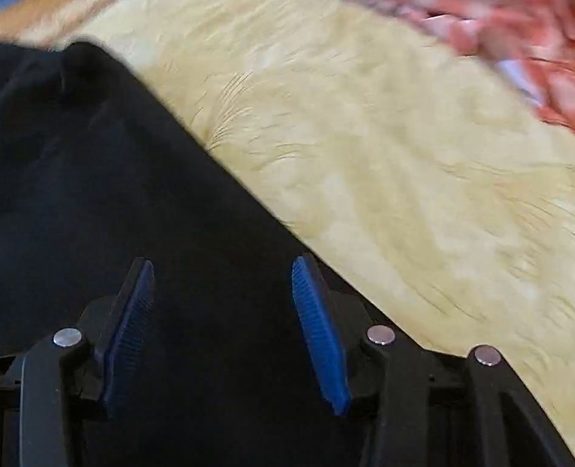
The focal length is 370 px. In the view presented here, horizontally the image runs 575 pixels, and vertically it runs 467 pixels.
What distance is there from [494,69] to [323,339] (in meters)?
0.23

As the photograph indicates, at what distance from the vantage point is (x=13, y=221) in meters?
0.17

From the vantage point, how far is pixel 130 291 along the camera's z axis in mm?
89

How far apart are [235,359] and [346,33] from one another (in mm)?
221

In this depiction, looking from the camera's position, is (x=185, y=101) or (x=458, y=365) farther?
(x=185, y=101)

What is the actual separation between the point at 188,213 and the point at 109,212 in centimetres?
4.1

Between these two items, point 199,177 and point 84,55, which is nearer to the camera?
point 199,177

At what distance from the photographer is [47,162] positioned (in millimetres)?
184

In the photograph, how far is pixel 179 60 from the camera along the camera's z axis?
0.23 m

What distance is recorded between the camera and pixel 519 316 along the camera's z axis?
138 mm

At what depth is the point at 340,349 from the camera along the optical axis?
0.08m

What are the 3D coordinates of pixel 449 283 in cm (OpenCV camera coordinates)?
(7.0, 2.3, 14.9)

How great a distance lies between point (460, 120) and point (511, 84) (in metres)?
0.06

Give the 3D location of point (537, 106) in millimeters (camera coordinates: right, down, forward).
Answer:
(168, -72, 193)

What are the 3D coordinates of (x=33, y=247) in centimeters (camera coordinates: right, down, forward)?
(-12.6, 1.2, 15.7)

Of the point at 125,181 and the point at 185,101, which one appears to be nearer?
the point at 125,181

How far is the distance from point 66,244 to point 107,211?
1.07 inches

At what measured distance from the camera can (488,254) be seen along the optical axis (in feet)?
0.50

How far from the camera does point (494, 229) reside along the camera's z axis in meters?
0.16

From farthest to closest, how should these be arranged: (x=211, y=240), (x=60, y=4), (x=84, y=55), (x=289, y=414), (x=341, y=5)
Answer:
(x=60, y=4)
(x=341, y=5)
(x=84, y=55)
(x=211, y=240)
(x=289, y=414)

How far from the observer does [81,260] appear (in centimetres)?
15.4

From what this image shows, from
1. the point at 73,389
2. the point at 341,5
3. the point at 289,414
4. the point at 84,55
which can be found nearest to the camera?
the point at 73,389

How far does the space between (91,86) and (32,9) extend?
31.1 cm
